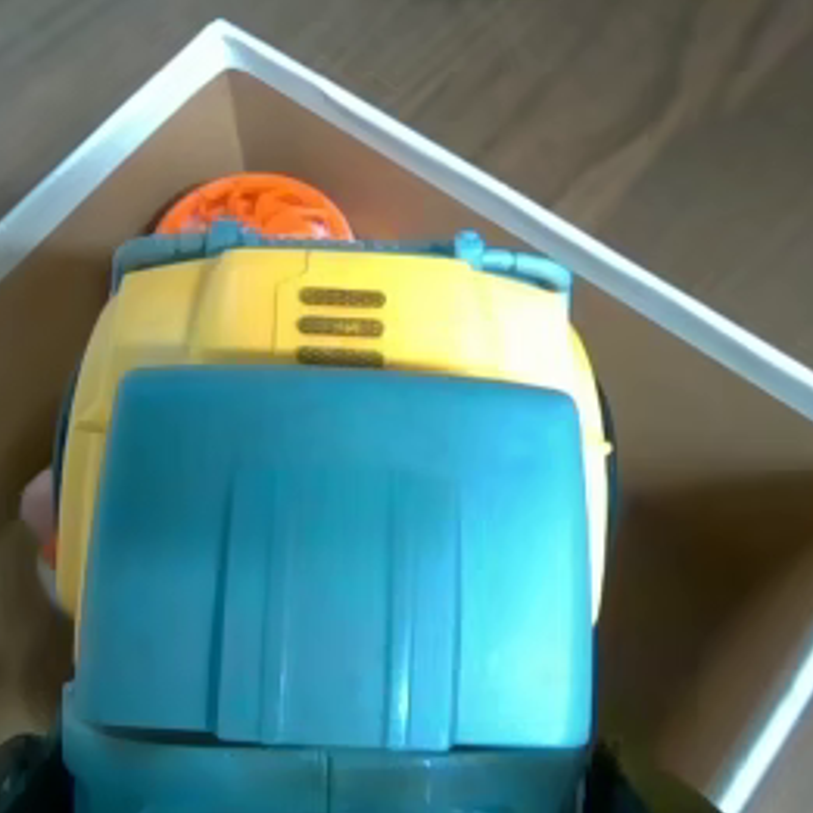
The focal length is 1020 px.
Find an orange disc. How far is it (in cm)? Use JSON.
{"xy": [269, 200], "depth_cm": 24.5}
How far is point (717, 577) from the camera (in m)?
0.279
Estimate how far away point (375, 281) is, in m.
0.095
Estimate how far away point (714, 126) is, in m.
0.343
